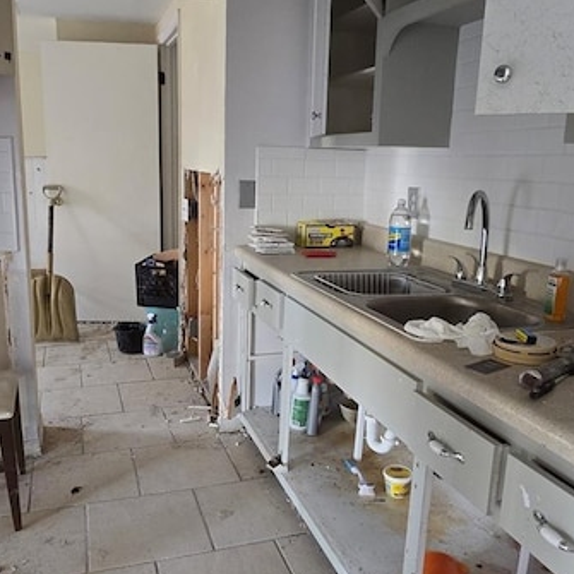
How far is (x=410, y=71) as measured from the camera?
214 centimetres

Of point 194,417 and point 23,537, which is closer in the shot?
point 23,537

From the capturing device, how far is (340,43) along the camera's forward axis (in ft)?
8.36

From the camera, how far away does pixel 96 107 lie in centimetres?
459

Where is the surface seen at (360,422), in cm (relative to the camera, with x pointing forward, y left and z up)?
(244, -30, -56)

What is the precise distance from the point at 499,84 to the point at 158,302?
332cm

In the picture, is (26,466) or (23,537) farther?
(26,466)

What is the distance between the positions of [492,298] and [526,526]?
95cm

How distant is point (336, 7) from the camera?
2.46m

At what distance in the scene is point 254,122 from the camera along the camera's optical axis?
2812 millimetres

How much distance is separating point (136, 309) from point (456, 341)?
384cm

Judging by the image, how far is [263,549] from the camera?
7.11ft

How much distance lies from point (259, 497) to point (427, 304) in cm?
113

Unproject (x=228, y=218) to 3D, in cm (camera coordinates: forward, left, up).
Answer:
(289, 28, 33)

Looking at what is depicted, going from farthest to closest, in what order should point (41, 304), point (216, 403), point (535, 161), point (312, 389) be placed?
point (41, 304) > point (216, 403) > point (312, 389) > point (535, 161)

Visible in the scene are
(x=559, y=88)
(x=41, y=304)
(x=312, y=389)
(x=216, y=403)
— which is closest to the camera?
(x=559, y=88)

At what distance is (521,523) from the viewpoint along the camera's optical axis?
1.11 meters

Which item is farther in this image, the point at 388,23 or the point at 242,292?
the point at 242,292

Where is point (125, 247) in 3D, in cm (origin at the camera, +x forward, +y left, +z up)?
(478, 130, 31)

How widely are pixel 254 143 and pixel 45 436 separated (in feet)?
5.77

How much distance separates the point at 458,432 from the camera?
1.26 metres

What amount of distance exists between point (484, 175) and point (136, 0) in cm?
301

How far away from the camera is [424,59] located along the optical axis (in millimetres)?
2146
